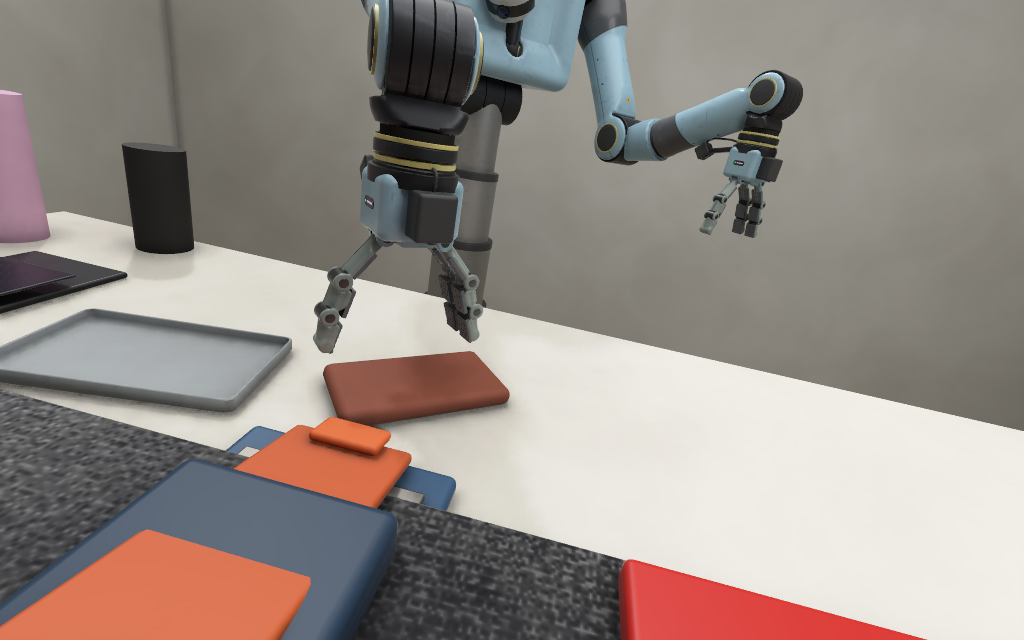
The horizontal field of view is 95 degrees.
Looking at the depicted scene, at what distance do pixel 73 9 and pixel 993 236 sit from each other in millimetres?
3198

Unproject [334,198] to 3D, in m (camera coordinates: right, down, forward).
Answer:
(-0.756, -0.517, 1.989)

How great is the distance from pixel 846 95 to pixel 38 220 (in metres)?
2.07

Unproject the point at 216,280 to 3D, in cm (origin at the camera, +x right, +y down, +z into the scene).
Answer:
(-38.6, -5.2, 61.0)

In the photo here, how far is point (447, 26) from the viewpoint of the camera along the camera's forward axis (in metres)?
0.30

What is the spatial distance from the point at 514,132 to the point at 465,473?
1.64m

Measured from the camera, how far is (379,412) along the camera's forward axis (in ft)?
1.27

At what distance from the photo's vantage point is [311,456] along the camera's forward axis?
0.30 metres

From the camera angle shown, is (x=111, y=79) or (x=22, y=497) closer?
(x=22, y=497)

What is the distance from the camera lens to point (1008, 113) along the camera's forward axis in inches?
59.10

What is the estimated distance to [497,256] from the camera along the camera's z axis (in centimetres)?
195.6

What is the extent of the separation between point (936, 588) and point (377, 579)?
0.39m

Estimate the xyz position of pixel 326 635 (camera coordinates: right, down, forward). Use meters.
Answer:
(-0.076, 0.129, 0.191)

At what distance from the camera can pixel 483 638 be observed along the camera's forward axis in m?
0.23

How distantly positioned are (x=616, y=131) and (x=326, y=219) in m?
1.47

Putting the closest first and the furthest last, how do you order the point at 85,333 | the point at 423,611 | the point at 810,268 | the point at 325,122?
1. the point at 423,611
2. the point at 85,333
3. the point at 810,268
4. the point at 325,122

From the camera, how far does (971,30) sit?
4.742 feet

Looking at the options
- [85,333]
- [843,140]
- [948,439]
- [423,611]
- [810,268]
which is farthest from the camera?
[810,268]

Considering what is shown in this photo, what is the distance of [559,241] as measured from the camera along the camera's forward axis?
6.200 feet

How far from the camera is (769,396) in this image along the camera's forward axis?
580mm

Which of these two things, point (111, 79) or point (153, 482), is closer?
point (153, 482)

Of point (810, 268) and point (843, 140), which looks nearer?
point (843, 140)

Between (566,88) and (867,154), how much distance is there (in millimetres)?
1063
